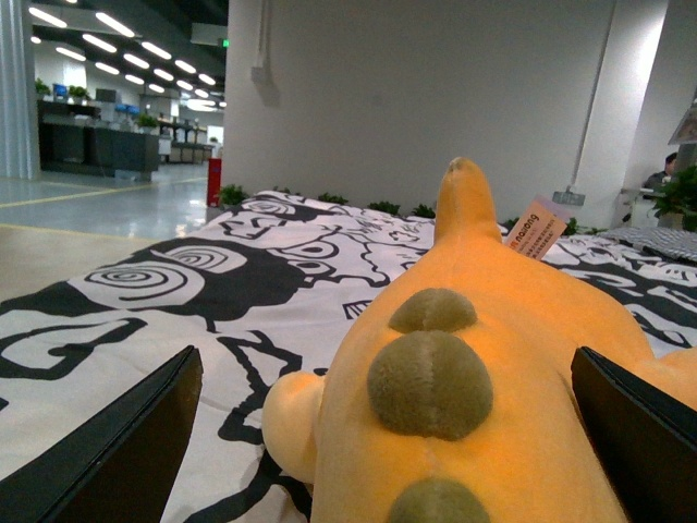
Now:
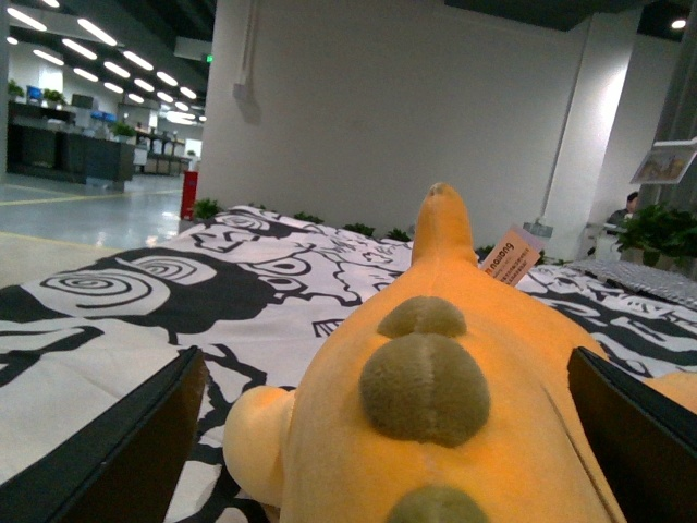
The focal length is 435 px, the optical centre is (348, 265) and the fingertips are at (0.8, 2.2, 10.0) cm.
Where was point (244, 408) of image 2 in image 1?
[278, 394]
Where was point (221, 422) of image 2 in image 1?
[261, 405]
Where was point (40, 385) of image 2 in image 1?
[96, 375]
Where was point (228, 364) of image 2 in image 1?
[264, 349]
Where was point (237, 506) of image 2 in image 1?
[282, 483]
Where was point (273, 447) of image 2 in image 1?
[306, 432]
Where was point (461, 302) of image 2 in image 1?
[481, 283]
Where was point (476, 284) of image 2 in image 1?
[498, 262]
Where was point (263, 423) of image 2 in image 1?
[295, 409]
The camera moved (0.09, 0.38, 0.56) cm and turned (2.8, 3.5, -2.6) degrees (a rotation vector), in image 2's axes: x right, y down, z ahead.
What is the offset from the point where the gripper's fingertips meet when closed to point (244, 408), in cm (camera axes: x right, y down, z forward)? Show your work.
In image 1: (278, 394)
Lens distortion: small
Without the rotation = (278, 394) rotated by (-2.8, -3.5, 2.6) degrees = (243, 415)
Parallax in y = 415 - 408 = 7 px, too small to triangulate
Depth by eye ≈ 17.9 cm
Right of the camera = (x - centre x) · depth / focal length = (244 - 348) · 17.9 / 435 = -4.3 cm
Down from the camera = (y - centre y) · depth / focal length = (408 - 265) · 17.9 / 435 = 5.9 cm
Offset = (right, down, depth) - fingertips = (-4.3, 5.9, 17.9) - (0.8, 2.2, 10.0) = (-5.1, 3.7, 7.9) cm
Between the fingers? no
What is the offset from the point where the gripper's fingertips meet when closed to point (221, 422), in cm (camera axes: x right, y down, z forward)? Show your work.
In image 1: (261, 405)
Lens distortion: small
Without the rotation = (261, 405) rotated by (-2.8, -3.5, 2.6) degrees = (224, 426)
Parallax in y = 426 - 422 = 4 px, too small to triangulate
Depth by eye ≈ 23.5 cm
Right of the camera = (x - centre x) · depth / focal length = (221 - 348) · 23.5 / 435 = -6.9 cm
Down from the camera = (y - centre y) · depth / focal length = (422 - 265) · 23.5 / 435 = 8.5 cm
Offset = (right, down, depth) - fingertips = (-6.9, 8.5, 23.5) - (0.8, 2.2, 10.0) = (-7.7, 6.3, 13.5) cm
Between the fingers? no
